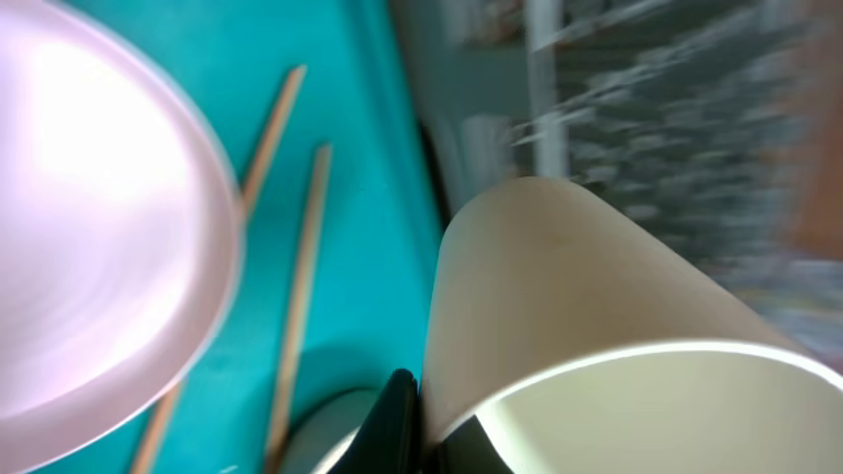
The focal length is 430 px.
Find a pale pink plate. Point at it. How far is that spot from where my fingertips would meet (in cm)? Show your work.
Where the fingertips would meet: at (419, 390), depth ≈ 9.5 cm
Pale pink plate: at (121, 221), depth ≈ 18.3 cm
Ahead = object depth − fingertip depth = 18.3 − 9.5 = 8.8 cm
Right of the fingertips ≈ -12.9 cm
Down from the fingertips ≈ -4.1 cm
Distance = √(ahead² + right² + down²) = √(8.8² + (-12.9)² + (-4.1)²) = 16.1 cm
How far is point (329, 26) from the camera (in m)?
0.219
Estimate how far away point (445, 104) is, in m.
0.230
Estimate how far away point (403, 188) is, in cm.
27.0
